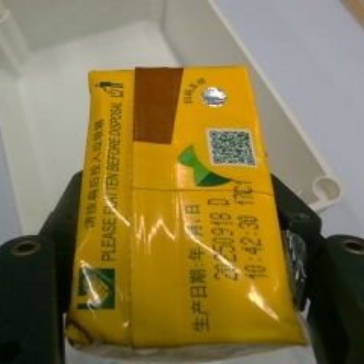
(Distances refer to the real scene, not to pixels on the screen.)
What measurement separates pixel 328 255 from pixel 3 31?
34.2cm

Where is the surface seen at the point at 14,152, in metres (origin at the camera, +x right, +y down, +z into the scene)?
(-0.148, -0.026, 0.278)

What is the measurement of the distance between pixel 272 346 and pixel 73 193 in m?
0.058

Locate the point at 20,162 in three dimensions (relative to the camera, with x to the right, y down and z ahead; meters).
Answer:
(-0.142, -0.017, 0.278)

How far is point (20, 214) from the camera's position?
24.6cm

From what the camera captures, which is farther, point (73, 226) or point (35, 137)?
point (35, 137)

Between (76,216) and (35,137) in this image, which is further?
(35,137)

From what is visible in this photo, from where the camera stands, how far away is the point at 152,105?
3.30 inches

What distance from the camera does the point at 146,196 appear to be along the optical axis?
7.4 centimetres

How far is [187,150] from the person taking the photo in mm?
79

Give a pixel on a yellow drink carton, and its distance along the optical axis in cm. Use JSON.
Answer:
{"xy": [176, 211], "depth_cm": 7.3}

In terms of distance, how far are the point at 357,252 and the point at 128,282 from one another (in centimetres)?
4.8

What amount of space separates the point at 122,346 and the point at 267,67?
351 mm

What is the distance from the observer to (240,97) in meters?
0.088

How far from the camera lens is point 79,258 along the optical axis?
0.069 m

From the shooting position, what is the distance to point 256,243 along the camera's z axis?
0.236 ft

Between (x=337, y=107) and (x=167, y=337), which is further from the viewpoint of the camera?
(x=337, y=107)

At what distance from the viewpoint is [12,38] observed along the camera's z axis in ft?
1.026
